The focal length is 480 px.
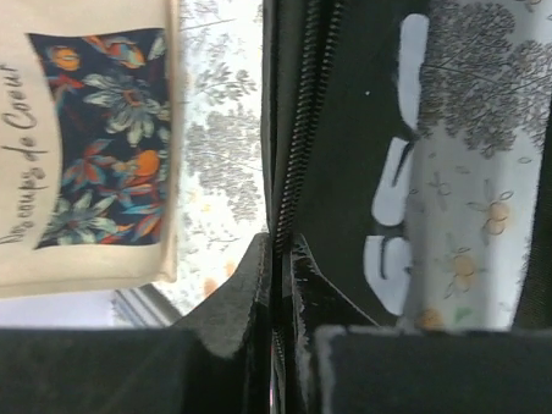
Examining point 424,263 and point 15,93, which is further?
point 15,93

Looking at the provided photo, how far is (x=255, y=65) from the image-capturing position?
37.7 centimetres

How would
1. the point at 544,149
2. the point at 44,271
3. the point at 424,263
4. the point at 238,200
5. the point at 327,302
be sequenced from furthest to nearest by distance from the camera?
the point at 44,271
the point at 238,200
the point at 424,263
the point at 544,149
the point at 327,302

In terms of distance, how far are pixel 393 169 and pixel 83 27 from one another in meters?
0.316

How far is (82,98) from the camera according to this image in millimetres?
402

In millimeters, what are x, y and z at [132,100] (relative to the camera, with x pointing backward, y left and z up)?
(-439, 133, 98)

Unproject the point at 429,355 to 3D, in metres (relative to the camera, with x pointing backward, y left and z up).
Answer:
(-0.033, -0.010, -0.010)

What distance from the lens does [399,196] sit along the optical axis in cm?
26.8

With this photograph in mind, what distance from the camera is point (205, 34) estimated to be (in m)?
0.433

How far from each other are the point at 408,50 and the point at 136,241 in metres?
0.369

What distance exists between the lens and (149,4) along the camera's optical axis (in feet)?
1.495

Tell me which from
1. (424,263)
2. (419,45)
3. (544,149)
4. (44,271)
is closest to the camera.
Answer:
(544,149)

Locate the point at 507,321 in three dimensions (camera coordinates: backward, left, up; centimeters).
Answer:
(-23.7, -11.5, -5.7)

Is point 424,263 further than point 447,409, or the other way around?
point 424,263

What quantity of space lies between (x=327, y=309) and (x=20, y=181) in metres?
0.355

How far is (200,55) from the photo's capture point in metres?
0.444

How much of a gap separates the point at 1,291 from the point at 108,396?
1.638 ft

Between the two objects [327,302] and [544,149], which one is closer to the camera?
[327,302]

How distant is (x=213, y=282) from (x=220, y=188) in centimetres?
10.1

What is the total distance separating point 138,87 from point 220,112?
0.084m

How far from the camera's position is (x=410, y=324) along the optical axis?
0.940 ft

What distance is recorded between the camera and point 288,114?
11.4 cm

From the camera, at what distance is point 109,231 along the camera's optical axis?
494mm
